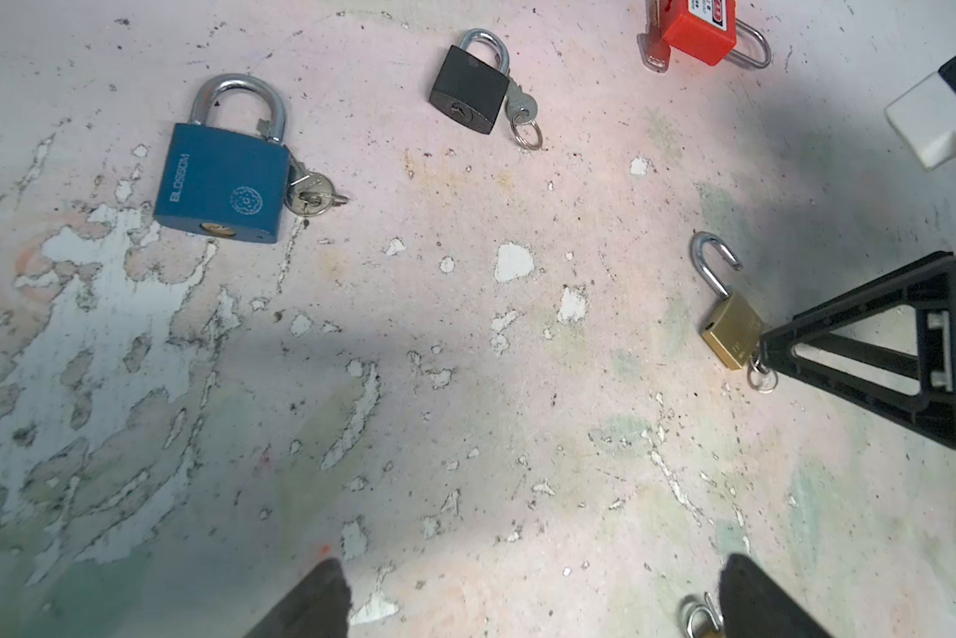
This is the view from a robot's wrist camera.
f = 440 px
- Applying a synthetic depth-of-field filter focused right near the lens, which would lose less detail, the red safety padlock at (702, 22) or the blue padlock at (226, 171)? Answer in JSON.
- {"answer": "the blue padlock"}
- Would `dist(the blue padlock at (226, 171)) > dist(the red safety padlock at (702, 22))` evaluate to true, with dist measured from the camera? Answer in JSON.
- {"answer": "no"}
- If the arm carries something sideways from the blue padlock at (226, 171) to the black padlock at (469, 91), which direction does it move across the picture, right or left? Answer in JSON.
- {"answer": "right"}
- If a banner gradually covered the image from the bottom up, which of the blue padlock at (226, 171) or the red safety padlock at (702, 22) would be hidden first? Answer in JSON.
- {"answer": "the blue padlock"}
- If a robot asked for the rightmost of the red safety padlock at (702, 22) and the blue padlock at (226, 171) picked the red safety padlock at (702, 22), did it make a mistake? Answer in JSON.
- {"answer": "no"}
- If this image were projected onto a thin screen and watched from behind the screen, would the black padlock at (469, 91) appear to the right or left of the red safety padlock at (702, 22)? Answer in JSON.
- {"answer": "right"}
